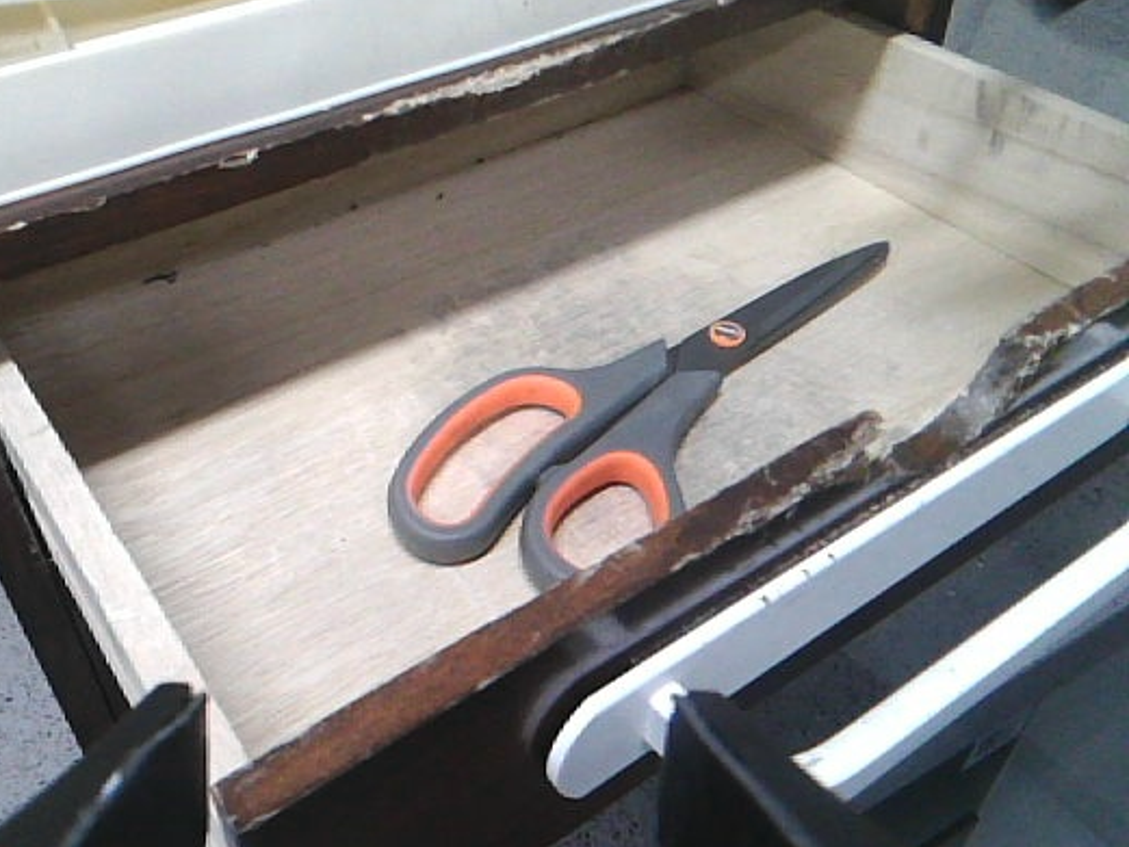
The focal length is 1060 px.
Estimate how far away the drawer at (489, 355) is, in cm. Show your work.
True size: about 33.9 cm
Edges: (59, 651), (937, 48)
Size in pixels = sqrt((937 - 59)^2 + (651 - 48)^2) = 1065 px
Distance = focal length * true size / size in pixels = 1060 * 33.9 / 1065 = 33.7 cm
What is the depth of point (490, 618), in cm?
26.9
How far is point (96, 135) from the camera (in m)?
0.23
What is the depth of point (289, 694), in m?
0.25
